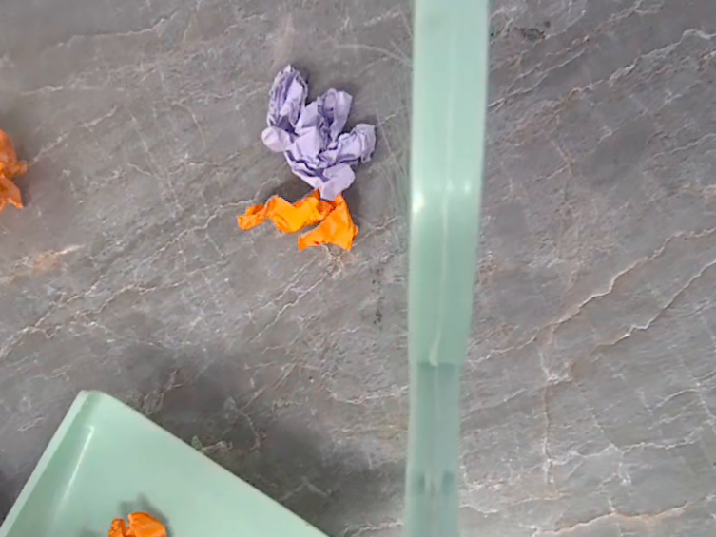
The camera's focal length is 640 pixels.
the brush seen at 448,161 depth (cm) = 8.8
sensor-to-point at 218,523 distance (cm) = 28.0
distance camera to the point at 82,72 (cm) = 35.6
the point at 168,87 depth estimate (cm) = 34.3
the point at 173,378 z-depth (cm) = 32.8
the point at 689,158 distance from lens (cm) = 27.6
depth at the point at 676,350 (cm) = 26.9
